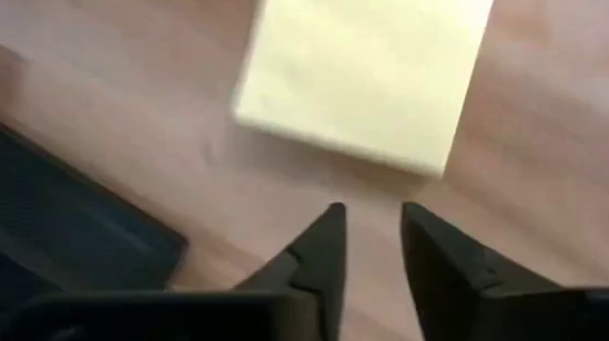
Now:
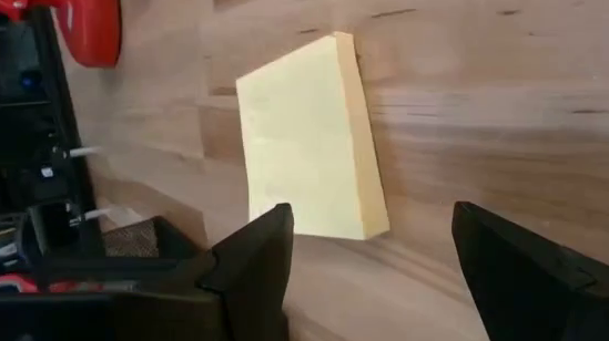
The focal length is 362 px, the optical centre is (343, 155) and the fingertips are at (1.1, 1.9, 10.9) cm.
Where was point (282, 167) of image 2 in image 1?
[332, 54]
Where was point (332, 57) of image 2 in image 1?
out of view
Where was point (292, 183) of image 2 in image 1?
[337, 76]
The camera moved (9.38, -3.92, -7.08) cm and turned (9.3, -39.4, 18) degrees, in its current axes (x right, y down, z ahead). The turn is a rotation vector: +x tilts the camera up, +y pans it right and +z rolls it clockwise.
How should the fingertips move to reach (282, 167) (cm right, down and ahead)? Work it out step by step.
Match in image 1: (332, 54)
Lens distortion: small
Corrected for the turn = (332, 54) rotated by (-9.3, 39.4, -18) degrees = (581, 66)
Parallax in x = 581 - 282 = 299 px
Pixels from centre = 581 - 343 = 238 px
Depth = (focal length * move right - pixels from centre * move ahead) / parallax = (362 * 9.38 - 238 * (-7.08)) / 299 = (3395.56 - (-1685.04)) / 299 = 5080.6 / 299 = 17.0 cm
Right of the camera = (x - centre x) * depth / focal length = (282 - 343) * 17.0 / 362 = -2.9 cm
Down from the camera = (y - centre y) * depth / focal length = (167 - 155) * 17.0 / 362 = 0.6 cm
From the fingertips = (right, down, depth) - fingertips = (-2.9, 0.6, 17.0) - (1.1, 1.9, 10.9) = (-4.0, -1.3, 6.1) cm
Between the fingers? no
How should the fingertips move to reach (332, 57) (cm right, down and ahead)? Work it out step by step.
Match in image 1: out of view, so can't triangulate
Depth by eye ~ 13.6 cm
Right of the camera = (x - centre x) * depth / focal length = (332 - 343) * 13.6 / 362 = -0.4 cm
Down from the camera = (y - centre y) * depth / focal length = (57 - 155) * 13.6 / 362 = -3.7 cm
From the fingertips = (right, down, depth) - fingertips = (-0.4, -3.7, 13.6) - (1.1, 1.9, 10.9) = (-1.5, -5.6, 2.7) cm
Between the fingers? no
